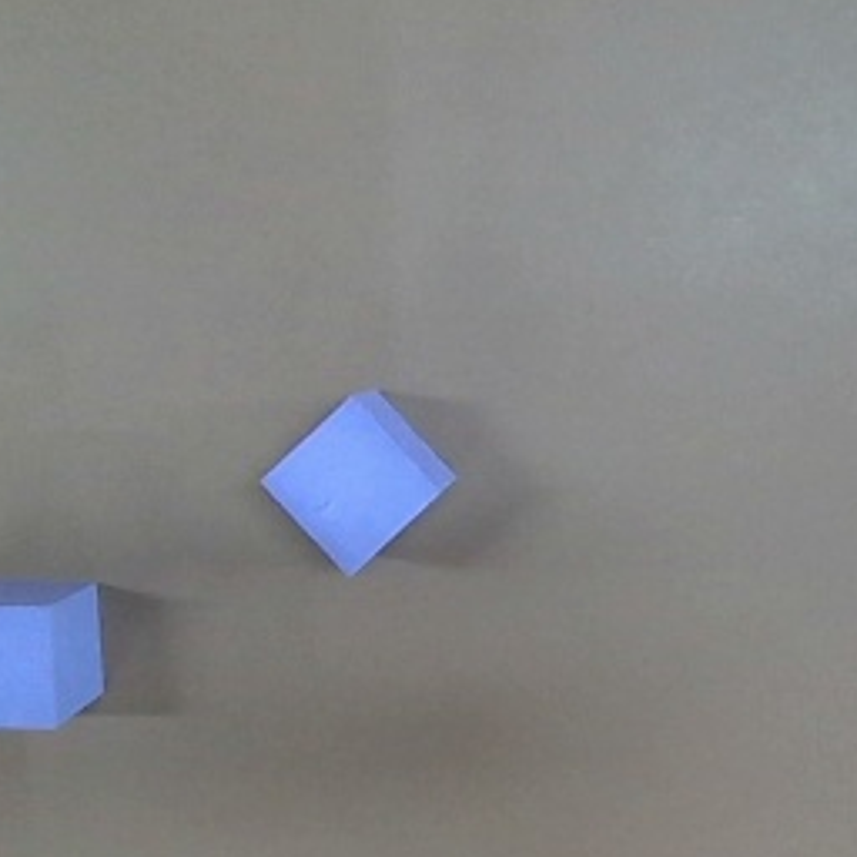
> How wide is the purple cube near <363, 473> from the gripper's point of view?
about 66 mm
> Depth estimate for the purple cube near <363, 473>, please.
about 591 mm
